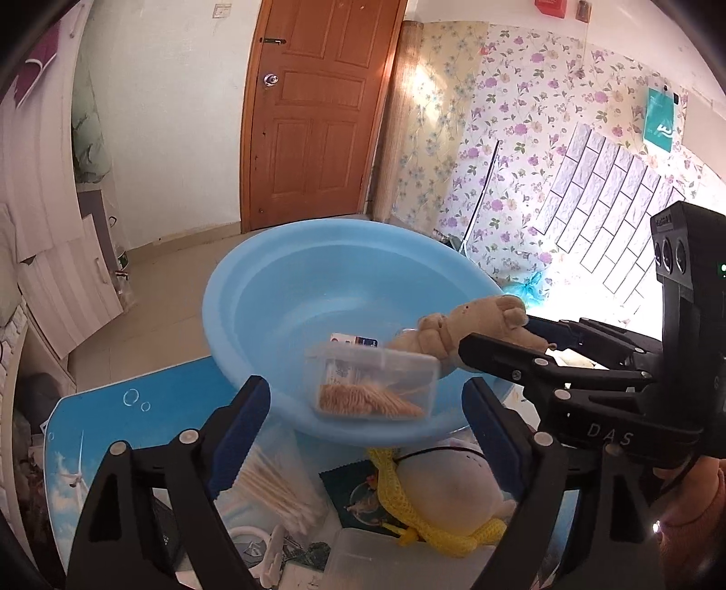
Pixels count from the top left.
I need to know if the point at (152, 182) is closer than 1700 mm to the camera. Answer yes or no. yes
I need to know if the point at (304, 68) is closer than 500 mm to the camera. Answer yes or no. no
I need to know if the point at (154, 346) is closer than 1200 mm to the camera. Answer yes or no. yes
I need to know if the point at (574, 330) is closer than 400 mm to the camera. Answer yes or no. yes
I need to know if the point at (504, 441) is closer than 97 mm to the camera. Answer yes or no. yes
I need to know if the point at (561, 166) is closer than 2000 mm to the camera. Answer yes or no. yes
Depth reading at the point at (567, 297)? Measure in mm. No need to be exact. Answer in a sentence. The camera sees the point at (567, 297) at a depth of 1073 mm.
